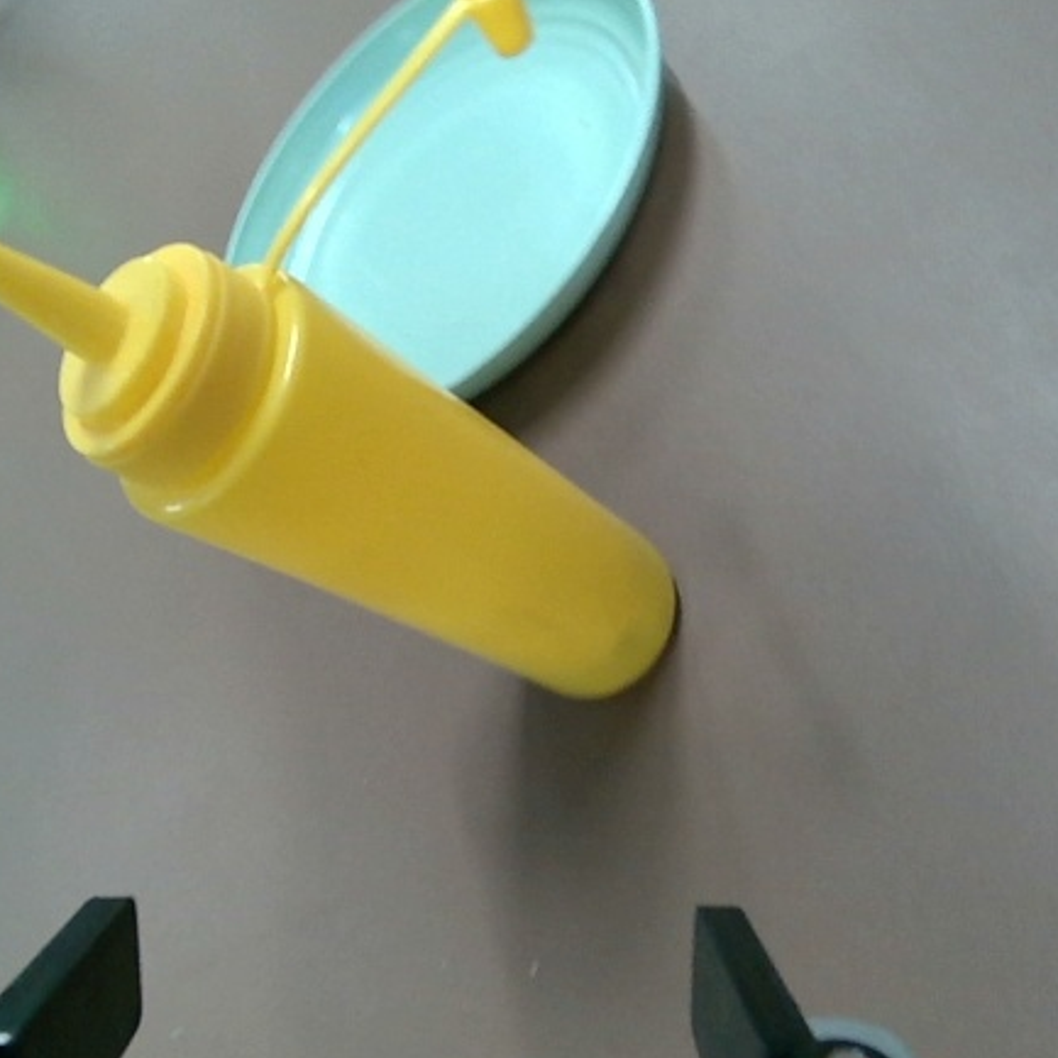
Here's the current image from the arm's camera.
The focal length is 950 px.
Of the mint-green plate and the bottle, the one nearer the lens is the bottle.
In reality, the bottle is 4 centimeters wide.
